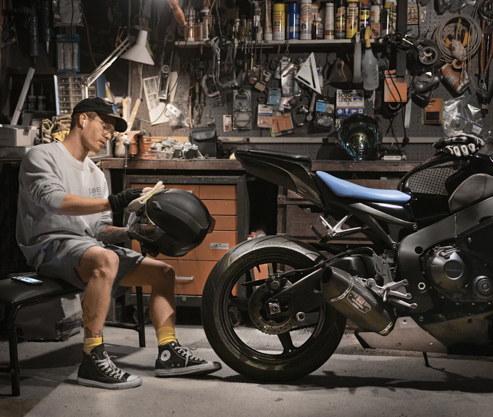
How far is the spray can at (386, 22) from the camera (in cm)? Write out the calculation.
Edges: (384, 5), (383, 36)
True size: about 21.2 cm
Apparent size = sqrt((384 - 383)^2 + (36 - 5)^2) = 31 px
Focal length: about 610 px
Distance from the camera = focal length * true size / apparent size = 610 * 21.2 / 31 = 417.2 cm
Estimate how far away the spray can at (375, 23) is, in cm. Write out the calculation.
Edges: (376, 4), (375, 38)
True size: about 23.6 cm
Apparent size = sqrt((376 - 375)^2 + (38 - 4)^2) = 34 px
Distance from the camera = focal length * true size / apparent size = 610 * 23.6 / 34 = 423.4 cm
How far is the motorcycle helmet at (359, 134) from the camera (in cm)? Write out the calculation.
Edges: (358, 113), (358, 160)
True size: about 30.0 cm
Apparent size = 160 - 113 = 47 px
Distance from the camera = focal length * true size / apparent size = 610 * 30.0 / 47 = 389.4 cm
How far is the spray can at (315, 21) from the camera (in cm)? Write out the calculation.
Edges: (315, 2), (315, 39)
True size: about 25.3 cm
Apparent size = 39 - 2 = 37 px
Distance from the camera = focal length * true size / apparent size = 610 * 25.3 / 37 = 417.1 cm
